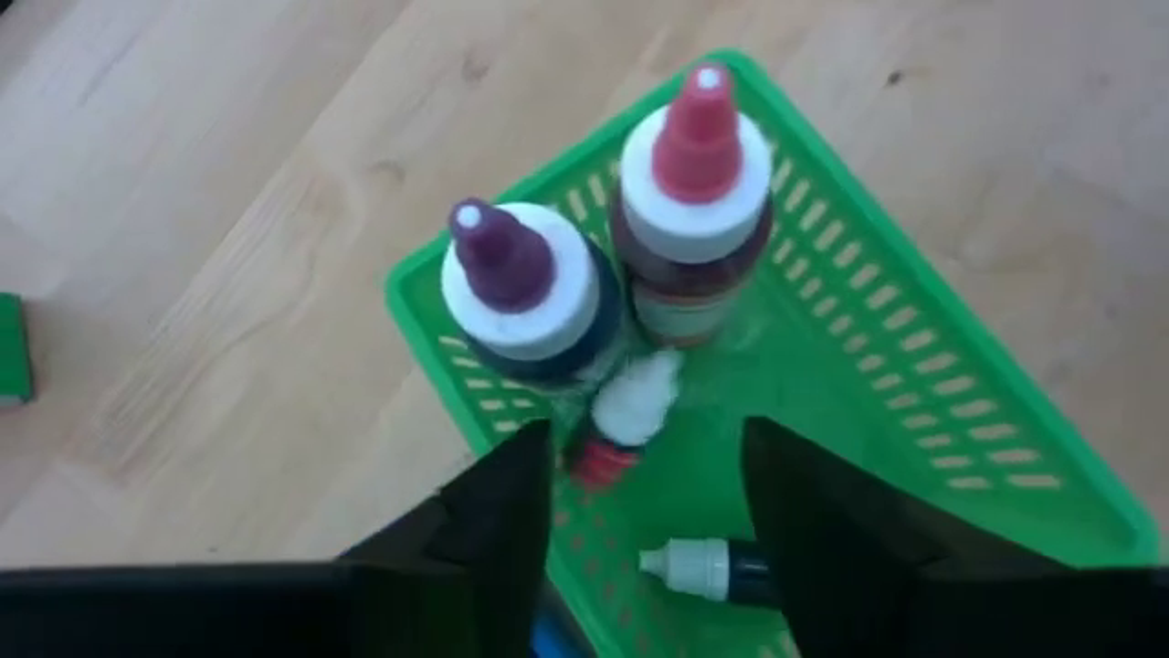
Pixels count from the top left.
1. The green basket at column 853, row 355 would end up on which side, left or right, if the picture were turned through 180°?
left
2. In which direction, right or left, would the green basket at column 853, row 355 travel across the frame if it were brought toward the middle?
left
